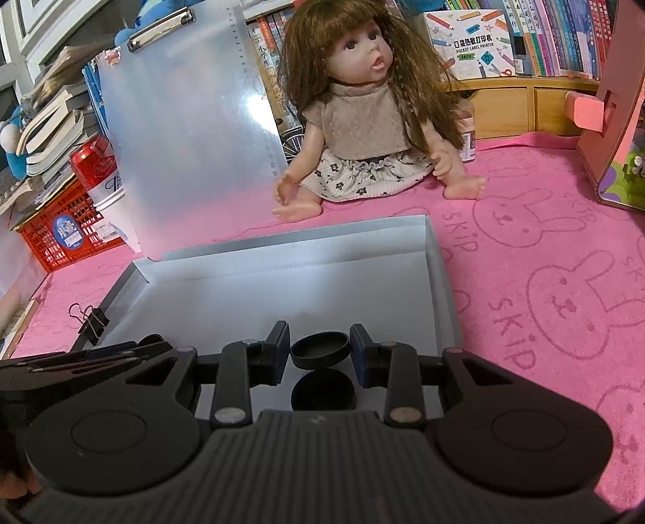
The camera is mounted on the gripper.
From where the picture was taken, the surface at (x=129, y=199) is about thirty-four centimetres away.
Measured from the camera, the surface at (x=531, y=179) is twenty-six centimetres away.
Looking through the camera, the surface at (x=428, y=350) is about sixteen centimetres away.
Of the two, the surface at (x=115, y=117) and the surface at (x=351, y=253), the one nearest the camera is the surface at (x=351, y=253).
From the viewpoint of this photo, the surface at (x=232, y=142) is thirty-three centimetres away.
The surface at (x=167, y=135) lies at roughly thirty-three centimetres from the camera.
